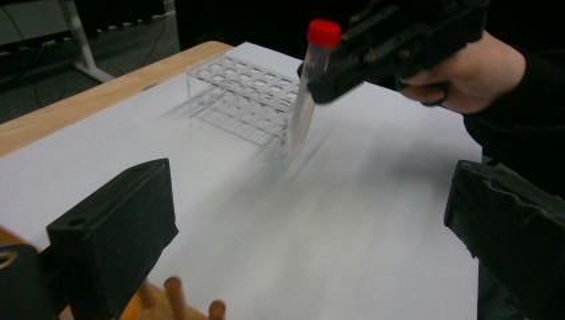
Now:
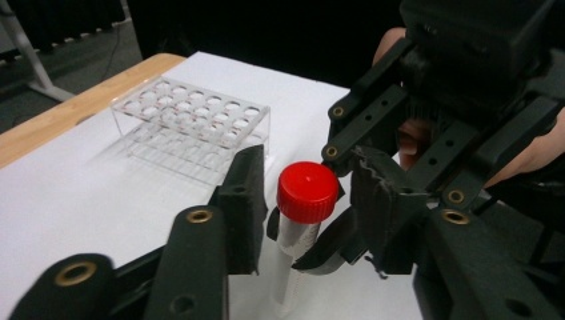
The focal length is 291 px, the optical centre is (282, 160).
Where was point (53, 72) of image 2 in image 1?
[96, 55]
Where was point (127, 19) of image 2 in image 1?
[168, 12]
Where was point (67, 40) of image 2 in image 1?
[110, 28]
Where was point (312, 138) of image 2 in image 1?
[345, 121]
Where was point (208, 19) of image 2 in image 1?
[248, 18]
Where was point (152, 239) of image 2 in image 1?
[213, 179]
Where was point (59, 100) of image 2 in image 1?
[99, 81]
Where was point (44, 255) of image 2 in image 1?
hidden
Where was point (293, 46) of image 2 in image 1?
hidden
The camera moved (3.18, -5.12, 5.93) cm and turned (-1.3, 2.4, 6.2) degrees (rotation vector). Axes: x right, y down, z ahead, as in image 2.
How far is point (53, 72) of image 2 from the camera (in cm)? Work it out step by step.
Match in image 1: (96, 55)
Lens distortion: small
Corrected for the turn = (96, 55) rotated by (1.3, -2.4, -6.2) degrees = (66, 67)
Disparity in x = 66 − 53 = 13 px
Pixels from centre = 66 − 282 = -216 px
Depth = (focal length × move right − pixels from centre × move ahead) ÷ disparity = (291 × 3.18 − (-216) × 5.93) ÷ 13 = (925.38 − (-1280.88)) ÷ 13 = 2206.26 ÷ 13 = 169.7 cm
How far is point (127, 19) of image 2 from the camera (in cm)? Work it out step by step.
Match in image 1: (168, 12)
Lens distortion: small
Corrected for the turn = (168, 12) rotated by (1.3, -2.4, -6.2) degrees = (136, 15)
Disparity in x = 136 − 127 = 9 px, too small to triangulate
Depth by eye ≈ 234.3 cm
